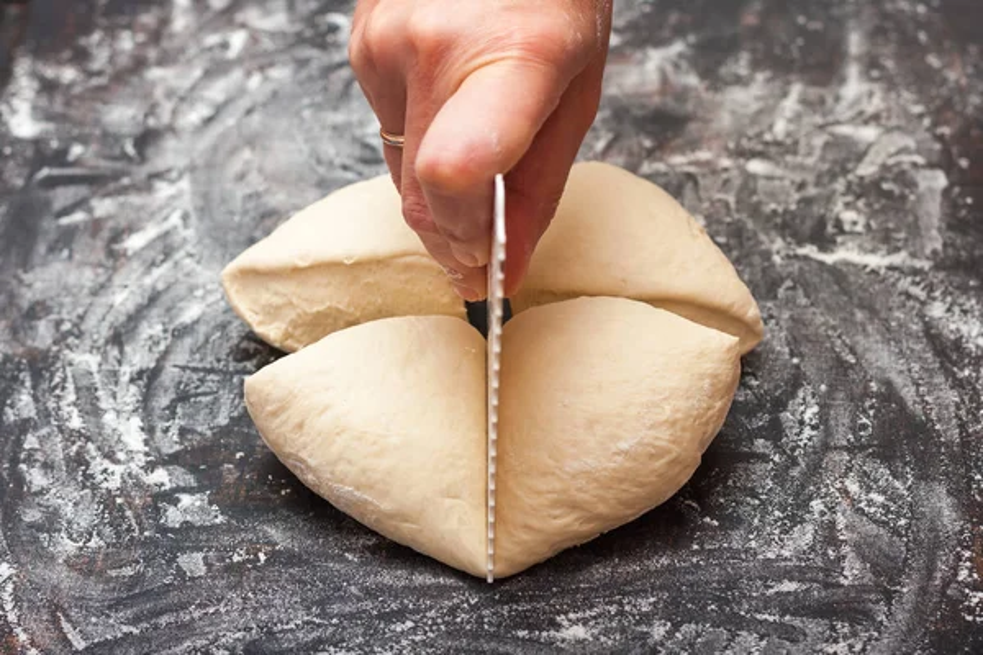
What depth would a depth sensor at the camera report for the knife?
59.5 cm.

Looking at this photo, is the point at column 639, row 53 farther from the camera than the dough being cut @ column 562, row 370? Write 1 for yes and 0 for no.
1

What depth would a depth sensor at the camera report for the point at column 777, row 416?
70.2 cm.

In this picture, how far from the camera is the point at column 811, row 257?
78.3 cm.

